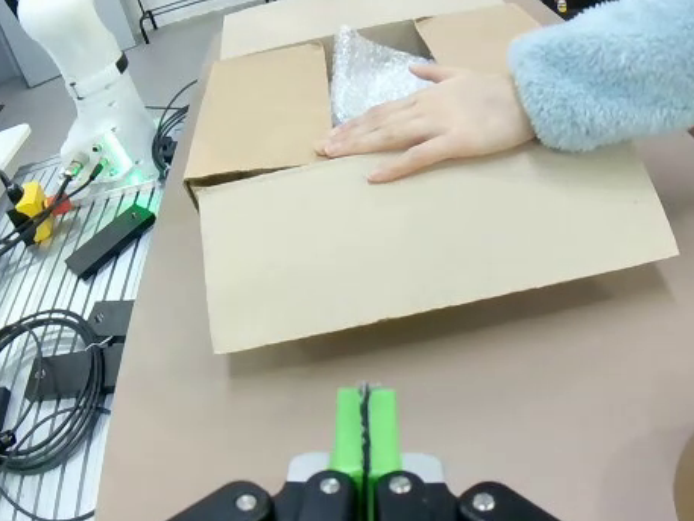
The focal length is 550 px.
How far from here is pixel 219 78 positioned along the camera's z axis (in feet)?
1.77

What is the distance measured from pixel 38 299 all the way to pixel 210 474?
547 millimetres

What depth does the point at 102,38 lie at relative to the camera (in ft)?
2.52

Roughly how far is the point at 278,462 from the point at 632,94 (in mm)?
336

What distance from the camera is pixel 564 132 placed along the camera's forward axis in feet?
1.12

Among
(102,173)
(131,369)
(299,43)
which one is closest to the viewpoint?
(131,369)

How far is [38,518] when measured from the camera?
47.3 centimetres

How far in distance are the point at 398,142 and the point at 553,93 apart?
0.12 meters

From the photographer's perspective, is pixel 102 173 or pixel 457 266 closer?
pixel 457 266

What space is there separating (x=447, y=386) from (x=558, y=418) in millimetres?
79

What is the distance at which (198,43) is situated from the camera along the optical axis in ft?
11.50

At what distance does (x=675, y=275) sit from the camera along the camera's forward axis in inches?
15.23

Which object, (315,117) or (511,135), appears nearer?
(511,135)

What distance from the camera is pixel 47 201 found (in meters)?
0.83

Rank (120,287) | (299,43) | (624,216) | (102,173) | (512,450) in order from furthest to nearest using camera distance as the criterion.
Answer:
(102,173), (120,287), (299,43), (624,216), (512,450)

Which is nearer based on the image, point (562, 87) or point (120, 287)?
point (562, 87)

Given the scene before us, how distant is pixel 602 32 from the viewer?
0.31 metres

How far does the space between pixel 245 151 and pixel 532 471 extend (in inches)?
12.31

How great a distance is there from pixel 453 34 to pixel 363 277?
31.6cm

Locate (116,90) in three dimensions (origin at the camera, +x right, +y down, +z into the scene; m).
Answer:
(-0.389, -0.290, 0.832)

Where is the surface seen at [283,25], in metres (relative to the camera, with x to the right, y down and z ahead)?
(-0.077, -0.288, 0.618)

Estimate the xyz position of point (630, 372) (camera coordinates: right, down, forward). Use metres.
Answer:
(0.198, 0.077, 0.337)

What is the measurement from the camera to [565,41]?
324 mm
